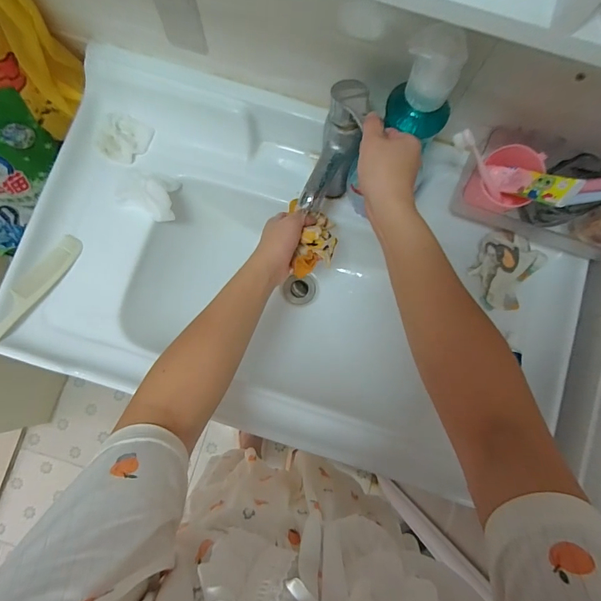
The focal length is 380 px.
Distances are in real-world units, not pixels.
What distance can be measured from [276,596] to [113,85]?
67.9cm

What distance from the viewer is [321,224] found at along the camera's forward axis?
559 mm

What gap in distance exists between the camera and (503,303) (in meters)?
0.600

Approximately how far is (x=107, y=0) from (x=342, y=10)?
1.059 ft

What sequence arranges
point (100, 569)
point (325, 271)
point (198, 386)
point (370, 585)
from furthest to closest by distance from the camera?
point (325, 271) > point (198, 386) > point (370, 585) > point (100, 569)

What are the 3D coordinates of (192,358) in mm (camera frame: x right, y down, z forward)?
(-107, 58, 369)

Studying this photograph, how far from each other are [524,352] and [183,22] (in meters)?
0.648

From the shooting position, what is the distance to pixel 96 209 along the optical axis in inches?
23.46

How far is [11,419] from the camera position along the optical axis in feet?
3.865

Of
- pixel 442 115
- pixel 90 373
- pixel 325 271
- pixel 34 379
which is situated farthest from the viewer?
pixel 34 379

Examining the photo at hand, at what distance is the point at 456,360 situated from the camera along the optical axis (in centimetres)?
33.6

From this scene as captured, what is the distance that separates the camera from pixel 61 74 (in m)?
0.588

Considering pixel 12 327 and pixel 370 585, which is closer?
pixel 370 585

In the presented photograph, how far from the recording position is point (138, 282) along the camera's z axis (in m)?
0.604

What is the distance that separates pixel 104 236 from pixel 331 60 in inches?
16.31

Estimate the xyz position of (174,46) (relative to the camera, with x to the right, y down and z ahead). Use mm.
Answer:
(-180, -359, 549)

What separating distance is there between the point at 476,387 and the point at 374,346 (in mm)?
399

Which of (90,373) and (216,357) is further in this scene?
(90,373)

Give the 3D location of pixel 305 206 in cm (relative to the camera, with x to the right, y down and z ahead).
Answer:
(0.6, -11.8, 49.0)

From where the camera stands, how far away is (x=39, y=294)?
1.825 feet

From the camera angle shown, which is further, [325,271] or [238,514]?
[325,271]

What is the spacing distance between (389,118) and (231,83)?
0.901 ft

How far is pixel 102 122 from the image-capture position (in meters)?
0.602
